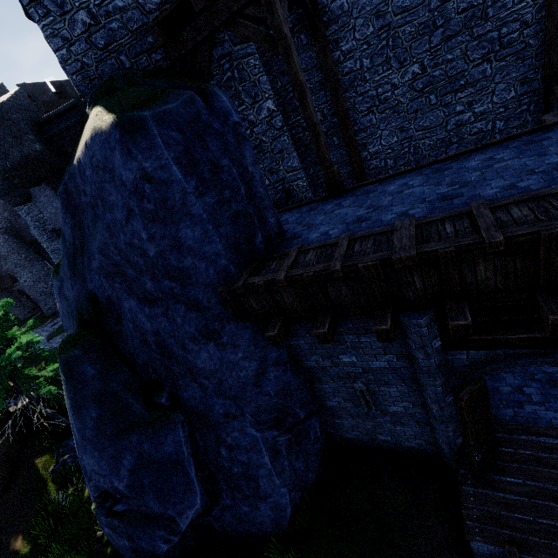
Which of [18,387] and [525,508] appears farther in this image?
[18,387]

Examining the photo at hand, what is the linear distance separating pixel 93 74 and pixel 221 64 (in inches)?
137

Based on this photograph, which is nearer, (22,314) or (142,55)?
(142,55)

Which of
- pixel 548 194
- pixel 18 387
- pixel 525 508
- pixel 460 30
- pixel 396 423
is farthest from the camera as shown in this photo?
pixel 18 387

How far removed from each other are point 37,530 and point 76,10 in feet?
50.9

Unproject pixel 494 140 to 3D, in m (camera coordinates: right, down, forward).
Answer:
(4.40, -2.82, 5.69)

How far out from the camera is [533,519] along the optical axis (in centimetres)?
478

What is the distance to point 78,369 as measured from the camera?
6.79 meters

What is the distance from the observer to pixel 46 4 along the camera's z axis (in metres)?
6.96

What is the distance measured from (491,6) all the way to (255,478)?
12752 millimetres

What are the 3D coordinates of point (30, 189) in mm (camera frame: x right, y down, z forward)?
(-8627, -3108, 9703)

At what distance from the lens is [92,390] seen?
675 centimetres

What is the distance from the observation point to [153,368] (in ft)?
22.4

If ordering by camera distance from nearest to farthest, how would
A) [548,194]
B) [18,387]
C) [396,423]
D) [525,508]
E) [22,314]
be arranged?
[548,194] → [525,508] → [396,423] → [18,387] → [22,314]

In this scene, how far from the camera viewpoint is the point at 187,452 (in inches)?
261

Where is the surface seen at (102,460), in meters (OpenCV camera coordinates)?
(-4.25, 4.38, 6.72)

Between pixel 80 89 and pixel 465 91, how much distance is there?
10.8m

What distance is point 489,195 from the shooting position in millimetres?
4258

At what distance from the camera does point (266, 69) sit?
9172 millimetres

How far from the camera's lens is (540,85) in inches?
288

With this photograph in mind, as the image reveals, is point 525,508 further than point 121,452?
No

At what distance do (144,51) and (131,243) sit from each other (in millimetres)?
5645

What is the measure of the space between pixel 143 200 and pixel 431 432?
797cm
